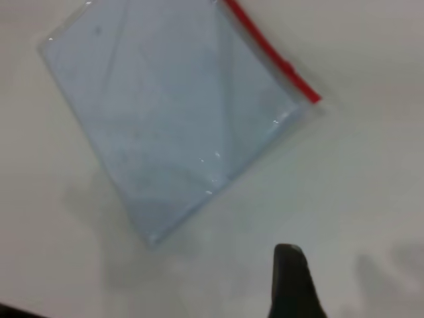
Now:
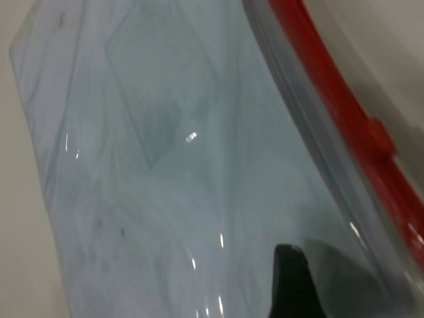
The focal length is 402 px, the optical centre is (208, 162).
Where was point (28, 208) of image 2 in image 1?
[62, 151]
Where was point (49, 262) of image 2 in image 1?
[85, 179]
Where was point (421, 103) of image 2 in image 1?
[296, 70]
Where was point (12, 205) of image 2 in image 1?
[44, 153]
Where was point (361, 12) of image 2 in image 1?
[275, 43]
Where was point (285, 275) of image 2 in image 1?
on the gripper
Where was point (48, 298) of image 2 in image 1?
[84, 201]
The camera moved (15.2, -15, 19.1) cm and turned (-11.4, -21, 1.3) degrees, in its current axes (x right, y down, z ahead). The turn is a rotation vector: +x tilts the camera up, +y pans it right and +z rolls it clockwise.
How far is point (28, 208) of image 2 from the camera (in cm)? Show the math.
Match in image 1: (62, 151)
Lens distortion: small
With the camera's turn undone = (62, 151) rotated by (11.4, 21, -1.3) degrees = (213, 73)
Parallax in x = 213 - 28 = 185 px
Pixels from centre = 213 - 208 = 5 px
Depth = (focal length · move right - pixels from centre · move ahead) / parallax = (402 · 15.2 - 5 · 19.1) / 185 = (6110.4 - 95.5) / 185 = 6014.9 / 185 = 32.5 cm
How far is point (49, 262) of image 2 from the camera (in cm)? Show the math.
Match in image 1: (85, 179)
Lens distortion: small
With the camera's turn undone = (85, 179) rotated by (11.4, 21, -1.3) degrees = (235, 100)
Parallax in x = 235 - 49 = 186 px
Pixels from centre = 235 - 208 = 27 px
Depth = (focal length · move right - pixels from centre · move ahead) / parallax = (402 · 15.2 - 27 · 19.1) / 186 = (6110.4 - 515.7) / 186 = 5594.7 / 186 = 30.1 cm
